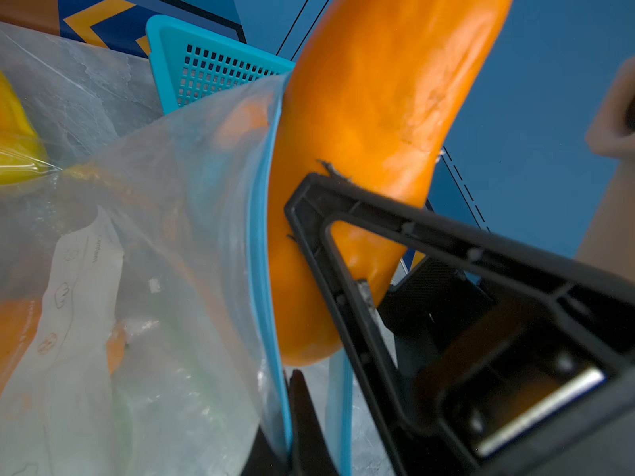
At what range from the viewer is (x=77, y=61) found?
0.985 feet

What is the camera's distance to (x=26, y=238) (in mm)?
217

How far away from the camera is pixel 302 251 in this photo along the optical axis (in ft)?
0.263

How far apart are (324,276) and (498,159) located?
0.587m

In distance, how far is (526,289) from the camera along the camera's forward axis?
6.0 centimetres

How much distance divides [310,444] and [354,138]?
0.075m

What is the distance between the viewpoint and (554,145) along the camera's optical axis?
0.485 metres

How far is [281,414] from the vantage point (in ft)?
0.236

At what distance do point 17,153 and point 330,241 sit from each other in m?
0.293

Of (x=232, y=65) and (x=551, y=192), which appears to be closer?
(x=232, y=65)

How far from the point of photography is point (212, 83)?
0.358 meters

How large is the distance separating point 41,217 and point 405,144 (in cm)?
32.6

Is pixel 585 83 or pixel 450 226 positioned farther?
pixel 585 83

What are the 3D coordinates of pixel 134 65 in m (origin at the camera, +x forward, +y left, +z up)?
(0.351, 0.262, 0.231)

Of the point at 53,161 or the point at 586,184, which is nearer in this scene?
the point at 53,161

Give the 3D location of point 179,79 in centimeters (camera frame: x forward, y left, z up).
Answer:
(32.8, 18.1, 19.4)

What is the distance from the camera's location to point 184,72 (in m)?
0.328

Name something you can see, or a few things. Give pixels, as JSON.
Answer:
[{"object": "zip-top bag", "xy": [164, 214]}]
